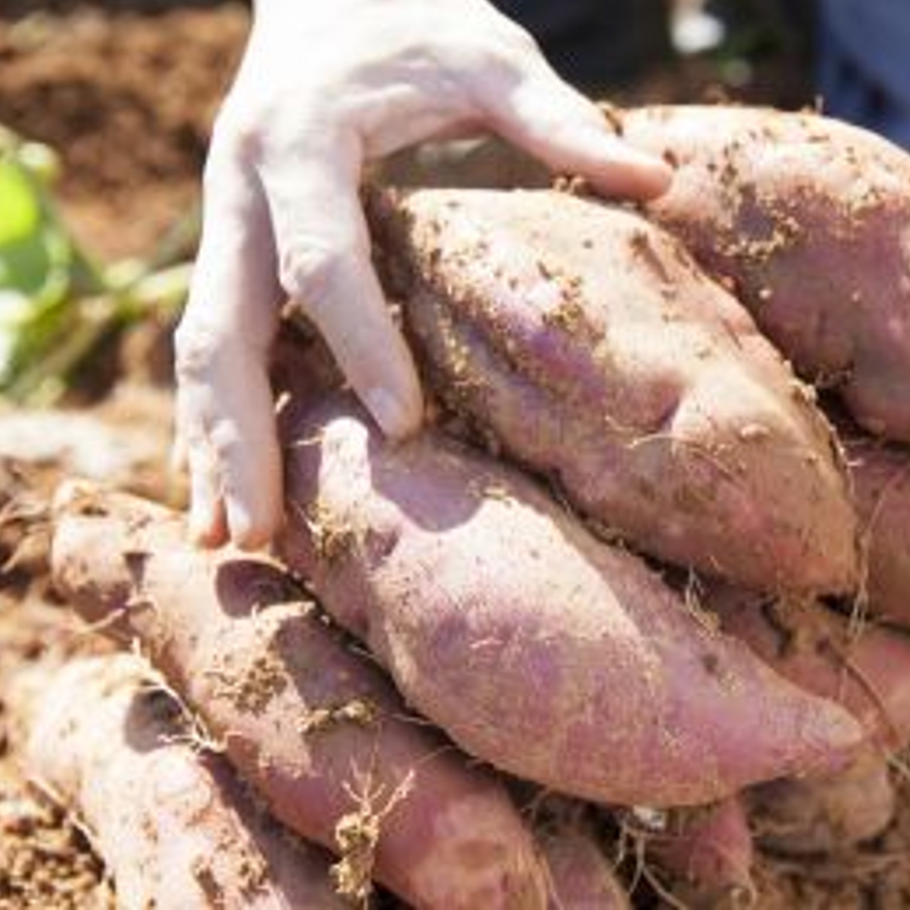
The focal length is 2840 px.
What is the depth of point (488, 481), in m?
0.826
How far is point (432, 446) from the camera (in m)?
0.834
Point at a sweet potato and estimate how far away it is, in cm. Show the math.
Position in the image: (533, 624)
Endpoints: (288, 470), (806, 771)
Size in pixels = sqrt((806 - 288)^2 + (771 - 470)^2) = 599 px
Real size ≈ 17.0 cm
Depth = focal length * real size / size in pixels = 2840 * 17.0 / 599 = 80.6 cm
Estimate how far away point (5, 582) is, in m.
1.015
